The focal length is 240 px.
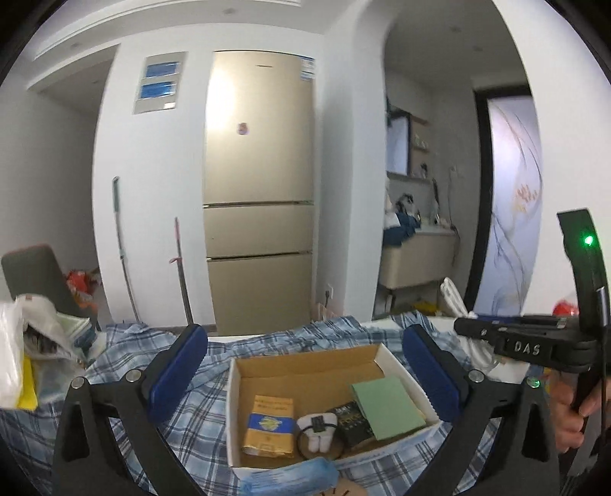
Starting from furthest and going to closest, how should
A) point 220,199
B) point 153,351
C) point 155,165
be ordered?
point 155,165
point 220,199
point 153,351

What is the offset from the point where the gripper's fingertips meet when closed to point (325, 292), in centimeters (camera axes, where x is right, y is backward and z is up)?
(14.3, -154.0, -21.9)

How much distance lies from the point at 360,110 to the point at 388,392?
1380 mm

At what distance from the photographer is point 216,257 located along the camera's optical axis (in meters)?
1.038

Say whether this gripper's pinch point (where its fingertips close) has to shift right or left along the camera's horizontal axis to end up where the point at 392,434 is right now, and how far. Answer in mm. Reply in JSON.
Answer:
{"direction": "right", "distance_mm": 97}

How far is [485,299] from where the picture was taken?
5.125 feet

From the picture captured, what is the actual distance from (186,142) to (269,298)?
1123 mm

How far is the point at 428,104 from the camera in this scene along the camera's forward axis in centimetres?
173.5

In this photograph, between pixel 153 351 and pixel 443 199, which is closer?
pixel 153 351

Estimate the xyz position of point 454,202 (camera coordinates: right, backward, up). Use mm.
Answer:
(1358, -1795, 500)

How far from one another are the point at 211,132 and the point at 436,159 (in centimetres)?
202.4

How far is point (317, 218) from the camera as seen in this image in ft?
5.623

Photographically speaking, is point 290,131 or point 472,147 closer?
point 290,131

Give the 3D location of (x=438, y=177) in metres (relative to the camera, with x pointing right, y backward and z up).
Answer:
(1.287, -1.919, 0.770)

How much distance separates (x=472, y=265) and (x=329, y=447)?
2.057 meters

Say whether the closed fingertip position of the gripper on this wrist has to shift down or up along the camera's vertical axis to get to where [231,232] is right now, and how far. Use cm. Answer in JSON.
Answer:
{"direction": "up", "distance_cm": 14.9}

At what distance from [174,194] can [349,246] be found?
1160mm

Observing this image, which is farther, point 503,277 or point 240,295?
point 503,277

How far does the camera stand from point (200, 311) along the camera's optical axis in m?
1.558

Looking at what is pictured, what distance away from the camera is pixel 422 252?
4.951 ft

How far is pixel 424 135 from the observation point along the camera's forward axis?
1.801 metres

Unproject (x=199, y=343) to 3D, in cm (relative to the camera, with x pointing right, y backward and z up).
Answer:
(-4.8, -9.4, -3.9)

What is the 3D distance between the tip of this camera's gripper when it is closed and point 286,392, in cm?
23.3

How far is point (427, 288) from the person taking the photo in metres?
2.191

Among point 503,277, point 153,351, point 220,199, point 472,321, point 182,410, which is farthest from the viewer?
point 503,277

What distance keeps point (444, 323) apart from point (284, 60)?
4.242ft

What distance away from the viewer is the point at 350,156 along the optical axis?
4.062ft
